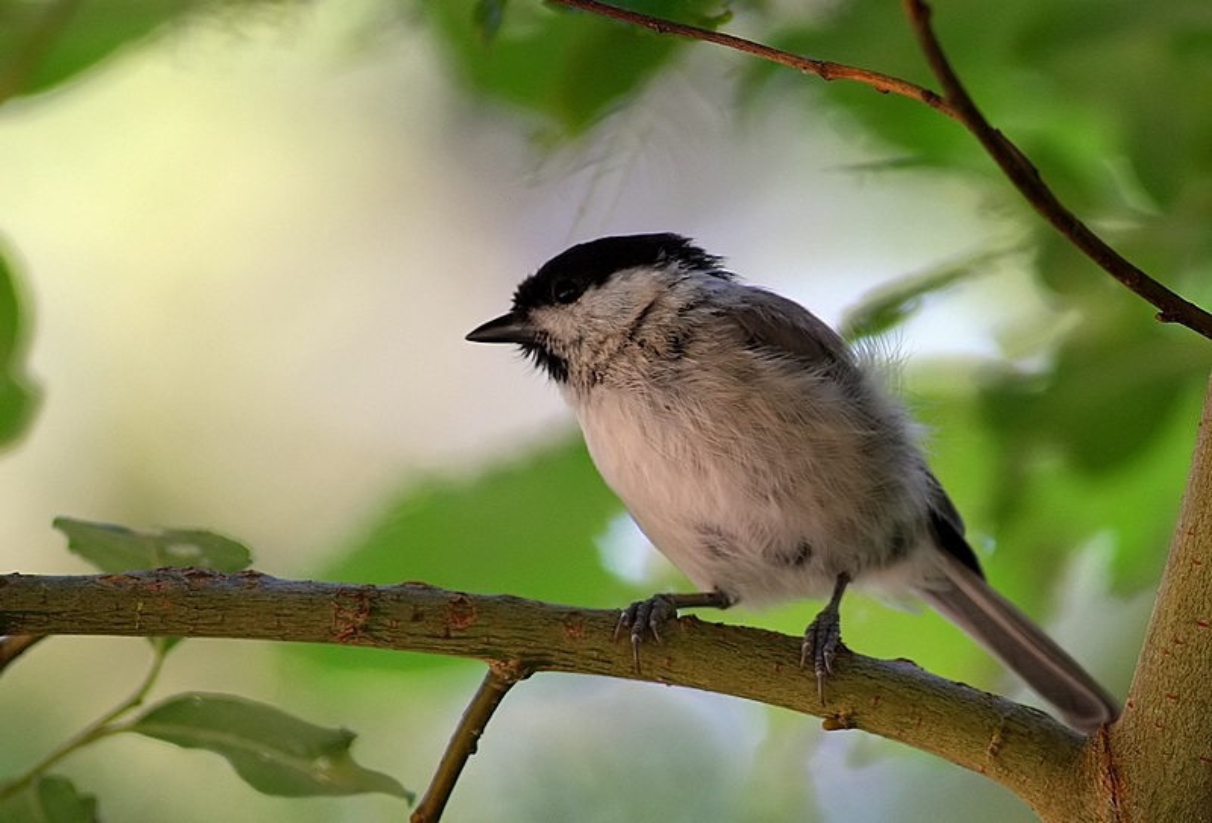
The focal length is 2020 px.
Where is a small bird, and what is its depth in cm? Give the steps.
Position in the image: (758, 452)
Edges: (540, 270), (1099, 725)
Apparent span = √((1099 - 540)² + (725 - 270)²) = 721 px
Physical span ≈ 12.1 cm
Depth = focal length · physical span / apparent span = 2020 · 12.1 / 721 = 33.9 cm
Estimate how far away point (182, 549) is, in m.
0.260
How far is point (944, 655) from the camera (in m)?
0.333
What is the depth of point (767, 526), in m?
0.328
